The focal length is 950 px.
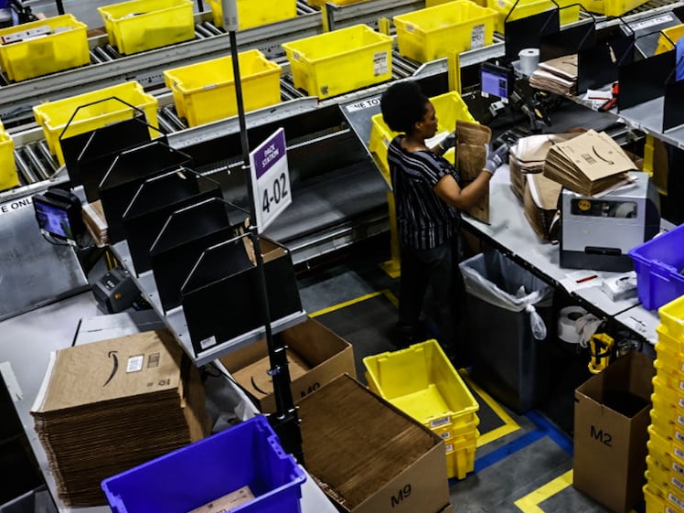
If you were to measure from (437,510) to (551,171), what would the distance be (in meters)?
1.97

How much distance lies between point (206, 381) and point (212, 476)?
0.78m

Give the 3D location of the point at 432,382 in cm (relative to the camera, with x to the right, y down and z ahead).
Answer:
(54, 73, 555)

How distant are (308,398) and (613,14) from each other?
4798 millimetres

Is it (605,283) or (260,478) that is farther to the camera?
(605,283)

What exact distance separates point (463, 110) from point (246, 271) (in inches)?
121

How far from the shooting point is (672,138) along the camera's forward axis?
5.94 metres

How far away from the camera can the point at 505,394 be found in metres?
5.68

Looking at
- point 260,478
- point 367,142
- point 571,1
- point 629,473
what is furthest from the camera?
point 571,1

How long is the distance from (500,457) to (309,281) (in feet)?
7.78

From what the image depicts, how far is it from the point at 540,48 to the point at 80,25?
141 inches

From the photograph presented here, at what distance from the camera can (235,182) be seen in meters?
7.25

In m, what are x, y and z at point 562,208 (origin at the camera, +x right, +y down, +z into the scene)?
(1.15, -0.25, 4.86)

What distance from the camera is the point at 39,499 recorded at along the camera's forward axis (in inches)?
173

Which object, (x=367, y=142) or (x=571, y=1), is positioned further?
(x=571, y=1)

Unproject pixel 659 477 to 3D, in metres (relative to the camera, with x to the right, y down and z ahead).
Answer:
(1.52, 1.06, 4.48)

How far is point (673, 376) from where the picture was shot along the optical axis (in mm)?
4135

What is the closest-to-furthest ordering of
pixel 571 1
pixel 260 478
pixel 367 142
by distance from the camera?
1. pixel 260 478
2. pixel 367 142
3. pixel 571 1

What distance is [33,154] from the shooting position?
6.57 m

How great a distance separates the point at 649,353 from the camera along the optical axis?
4.58 meters

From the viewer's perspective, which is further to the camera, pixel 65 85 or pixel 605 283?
pixel 65 85

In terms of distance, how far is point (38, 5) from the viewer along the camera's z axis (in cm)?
1330

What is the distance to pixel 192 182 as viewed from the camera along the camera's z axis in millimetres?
5052
